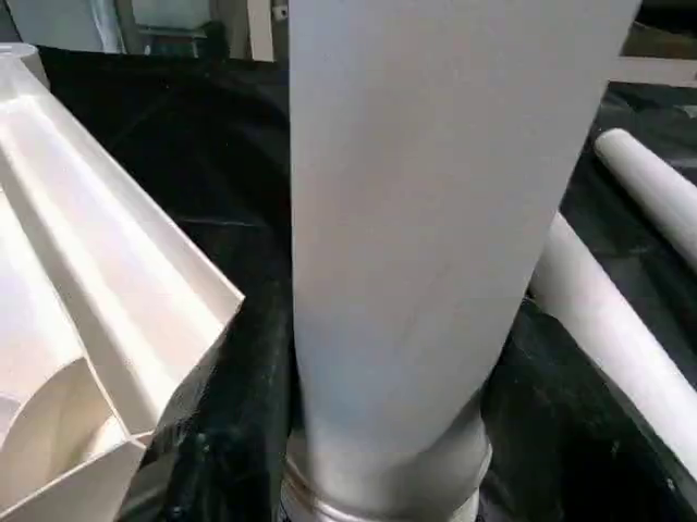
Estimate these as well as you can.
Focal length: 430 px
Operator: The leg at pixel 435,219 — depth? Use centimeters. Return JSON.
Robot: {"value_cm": 5.0}
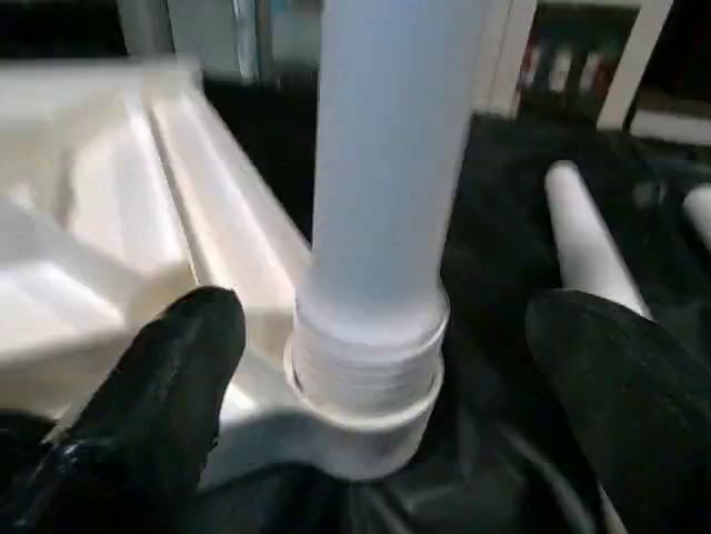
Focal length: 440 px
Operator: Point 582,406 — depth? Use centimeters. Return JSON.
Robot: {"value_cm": 8.3}
